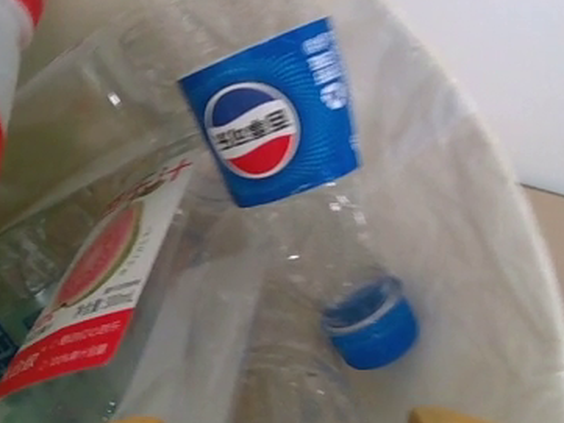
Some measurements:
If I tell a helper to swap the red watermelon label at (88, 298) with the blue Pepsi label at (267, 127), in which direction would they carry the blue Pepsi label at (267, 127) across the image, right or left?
Left
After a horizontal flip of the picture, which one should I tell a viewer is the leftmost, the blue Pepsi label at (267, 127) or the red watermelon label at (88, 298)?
The blue Pepsi label
